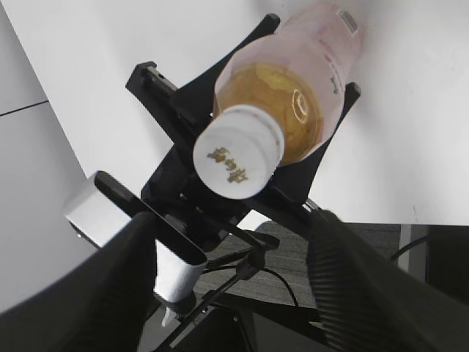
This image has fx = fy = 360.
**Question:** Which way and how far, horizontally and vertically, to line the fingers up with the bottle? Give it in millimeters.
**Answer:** 24 mm right and 36 mm up

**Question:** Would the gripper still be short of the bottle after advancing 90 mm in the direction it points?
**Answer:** no

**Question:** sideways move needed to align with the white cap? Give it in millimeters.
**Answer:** 3 mm right

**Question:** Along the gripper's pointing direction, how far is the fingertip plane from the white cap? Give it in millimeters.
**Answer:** approx. 28 mm

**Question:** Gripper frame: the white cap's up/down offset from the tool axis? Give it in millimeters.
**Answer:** 20 mm up

